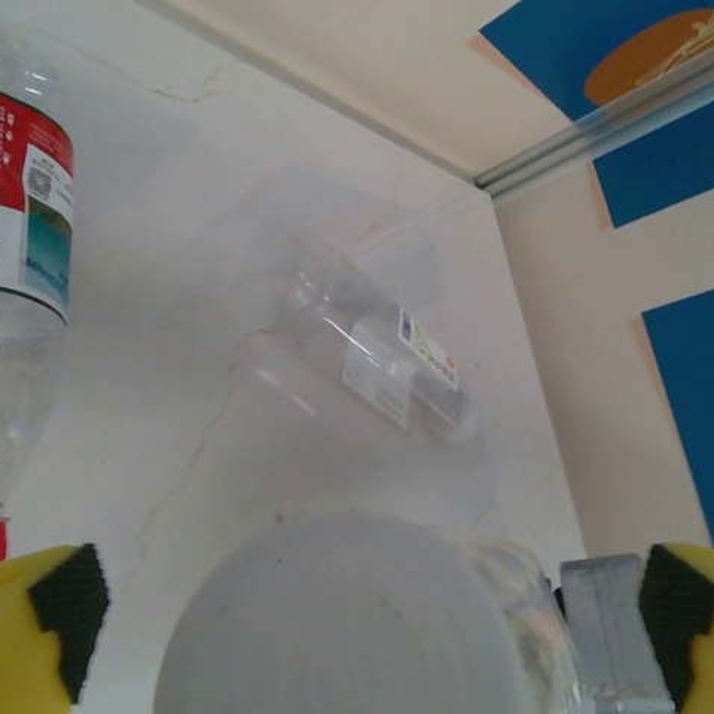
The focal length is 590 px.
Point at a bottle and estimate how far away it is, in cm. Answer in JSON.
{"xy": [344, 326], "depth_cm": 46.1}
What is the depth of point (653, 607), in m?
0.091
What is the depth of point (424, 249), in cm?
59.9
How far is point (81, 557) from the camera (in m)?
0.088
